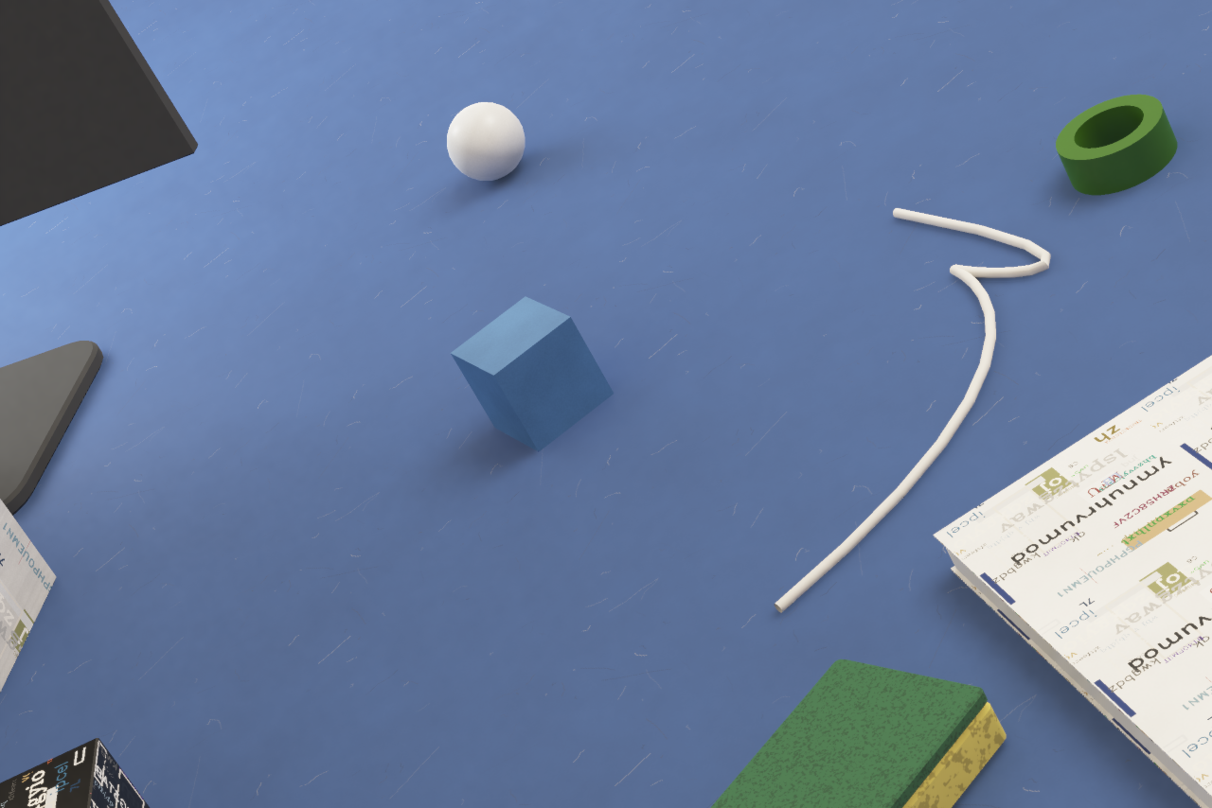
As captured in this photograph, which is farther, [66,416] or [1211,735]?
[66,416]

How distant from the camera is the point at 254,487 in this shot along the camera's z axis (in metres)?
1.35

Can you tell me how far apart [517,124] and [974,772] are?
65.9 cm

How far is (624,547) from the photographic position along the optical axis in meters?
1.15

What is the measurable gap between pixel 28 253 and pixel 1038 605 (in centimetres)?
96.9

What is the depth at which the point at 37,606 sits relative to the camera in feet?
4.41

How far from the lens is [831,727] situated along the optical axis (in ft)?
3.11

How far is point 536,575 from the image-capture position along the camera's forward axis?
116.3 centimetres

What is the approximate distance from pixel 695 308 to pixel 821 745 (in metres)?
0.39

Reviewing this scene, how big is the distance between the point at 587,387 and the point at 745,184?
0.17 metres

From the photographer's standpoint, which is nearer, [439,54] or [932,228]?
[932,228]

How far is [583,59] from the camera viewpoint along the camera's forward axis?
1.60 metres

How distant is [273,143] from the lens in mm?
1720

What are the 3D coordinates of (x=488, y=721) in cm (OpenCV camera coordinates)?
(-4.7, 12.6, 109.1)

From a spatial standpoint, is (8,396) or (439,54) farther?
(439,54)

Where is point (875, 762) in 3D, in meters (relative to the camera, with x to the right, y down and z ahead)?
(0.090, 0.119, 0.921)

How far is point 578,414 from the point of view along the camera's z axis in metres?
1.25
